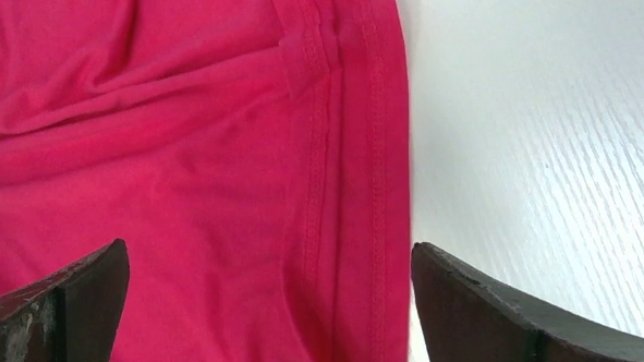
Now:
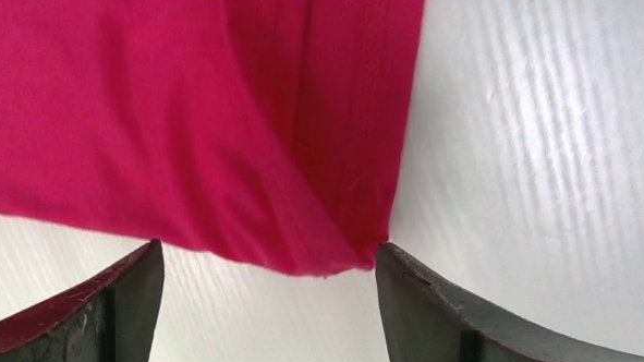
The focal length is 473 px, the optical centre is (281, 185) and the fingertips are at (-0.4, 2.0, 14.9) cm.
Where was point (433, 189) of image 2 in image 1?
out of view
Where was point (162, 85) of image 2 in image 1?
[244, 319]
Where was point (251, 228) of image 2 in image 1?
out of view
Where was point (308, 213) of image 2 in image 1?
out of view
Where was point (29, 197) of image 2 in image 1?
out of view
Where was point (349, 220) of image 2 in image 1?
out of view
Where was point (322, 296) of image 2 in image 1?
out of view
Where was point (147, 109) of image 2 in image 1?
[234, 334]
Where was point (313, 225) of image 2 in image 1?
out of view
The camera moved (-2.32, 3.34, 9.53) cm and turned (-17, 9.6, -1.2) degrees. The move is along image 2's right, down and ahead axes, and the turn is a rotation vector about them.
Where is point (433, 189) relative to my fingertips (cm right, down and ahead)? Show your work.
Match in image 1: out of view, so can't triangulate
Depth by eye ~ 17.1 cm
Right of the camera = (x - centre x) * depth / focal length = (433 - 281) * 17.1 / 473 = 5.5 cm
Down from the camera = (y - centre y) * depth / focal length = (189 - 185) * 17.1 / 473 = 0.1 cm
From the fingertips = (right, down, depth) - fingertips = (5.5, 0.1, 17.1) - (-0.4, 2.0, 14.9) = (5.9, -1.9, 2.2) cm
Would closing now pinch that exact spot? no
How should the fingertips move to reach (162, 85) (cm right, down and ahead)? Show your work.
Match in image 1: (244, 319)
Lens distortion: small
With the camera's turn undone = (244, 319) rotated by (17, -9.6, 1.2) degrees = (164, 175)
Disparity in y = 175 - 85 = 90 px
Pixels from centre = 175 - 185 = -10 px
Depth = (focal length * move down - pixels from centre * move ahead) / disparity = (473 * 3.34 - (-10) * 9.53) / 90 = (1579.82 - (-95.3)) / 90 = 1675.12 / 90 = 18.6 cm
Right of the camera = (x - centre x) * depth / focal length = (162 - 281) * 18.6 / 473 = -4.7 cm
Down from the camera = (y - centre y) * depth / focal length = (85 - 185) * 18.6 / 473 = -3.9 cm
From the fingertips = (right, down, depth) - fingertips = (-4.7, -3.9, 18.6) - (-0.4, 2.0, 14.9) = (-4.3, -5.9, 3.7) cm
Would closing now pinch that exact spot? no
